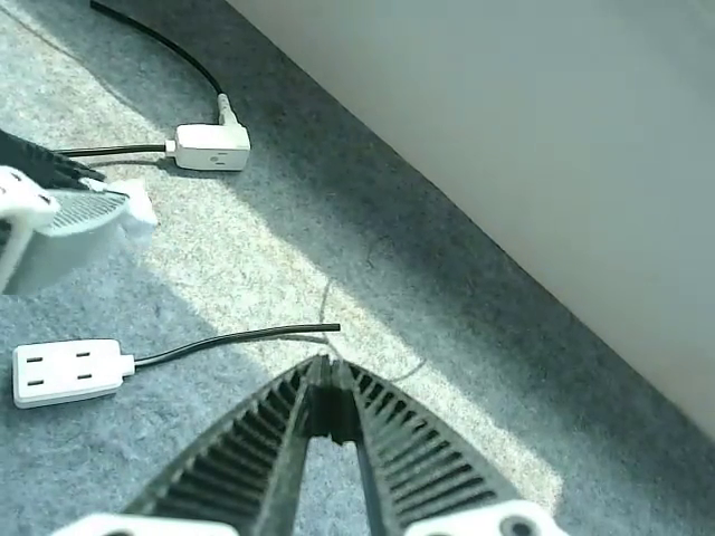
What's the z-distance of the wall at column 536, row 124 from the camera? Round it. Roughly 36 cm from the viewpoint.
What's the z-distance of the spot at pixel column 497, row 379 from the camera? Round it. Roughly 40 cm from the viewpoint.
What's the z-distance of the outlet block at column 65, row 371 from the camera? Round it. Roughly 26 cm from the viewpoint.
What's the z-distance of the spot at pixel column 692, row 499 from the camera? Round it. Roughly 43 cm from the viewpoint.
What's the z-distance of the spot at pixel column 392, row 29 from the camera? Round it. Roughly 37 cm from the viewpoint.
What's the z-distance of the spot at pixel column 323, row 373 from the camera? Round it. Roughly 12 cm from the viewpoint.
